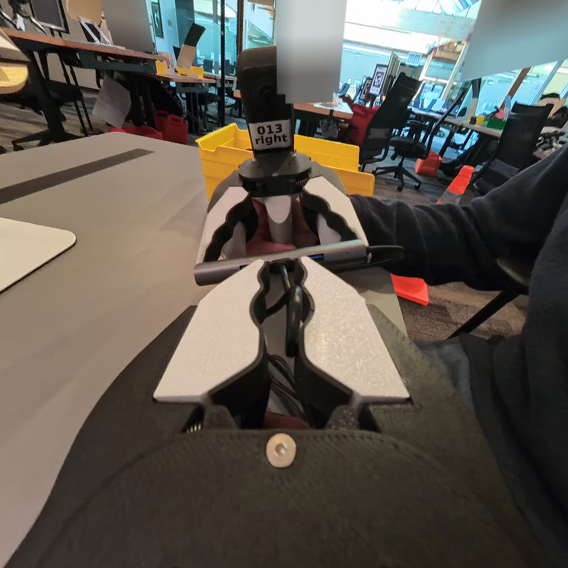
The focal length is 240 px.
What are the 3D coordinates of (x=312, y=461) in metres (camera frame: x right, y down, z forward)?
(0.005, 0.035, 0.048)

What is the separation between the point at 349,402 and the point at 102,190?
0.529m

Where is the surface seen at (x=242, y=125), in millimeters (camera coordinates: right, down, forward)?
(-822, -3080, 4680)

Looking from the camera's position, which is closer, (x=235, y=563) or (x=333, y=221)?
(x=235, y=563)

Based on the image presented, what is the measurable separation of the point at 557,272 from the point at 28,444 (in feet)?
1.383

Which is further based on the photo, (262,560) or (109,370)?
(109,370)

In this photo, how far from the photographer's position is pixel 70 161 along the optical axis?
50.1 centimetres

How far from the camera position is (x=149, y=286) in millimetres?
268

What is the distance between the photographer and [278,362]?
218mm

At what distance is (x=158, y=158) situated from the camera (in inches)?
23.21

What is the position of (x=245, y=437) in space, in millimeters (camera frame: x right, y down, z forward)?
(-8, 32, 51)

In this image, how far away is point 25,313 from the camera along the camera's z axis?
0.722ft

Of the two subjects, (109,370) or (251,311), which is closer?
(251,311)

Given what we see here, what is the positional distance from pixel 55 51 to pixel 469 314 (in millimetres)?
3206

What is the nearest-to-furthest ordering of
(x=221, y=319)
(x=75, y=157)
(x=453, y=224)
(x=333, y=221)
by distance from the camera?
(x=221, y=319)
(x=333, y=221)
(x=453, y=224)
(x=75, y=157)

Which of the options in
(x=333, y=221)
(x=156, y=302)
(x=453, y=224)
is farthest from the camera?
(x=453, y=224)

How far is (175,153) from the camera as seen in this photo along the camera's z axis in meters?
0.640

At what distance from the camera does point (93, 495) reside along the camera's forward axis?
0.043 metres

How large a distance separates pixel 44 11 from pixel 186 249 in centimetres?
352.7

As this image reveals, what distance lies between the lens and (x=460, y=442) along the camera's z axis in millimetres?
54

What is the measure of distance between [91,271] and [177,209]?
0.600ft

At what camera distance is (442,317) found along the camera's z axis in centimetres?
138.4

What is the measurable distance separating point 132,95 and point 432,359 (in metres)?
3.579
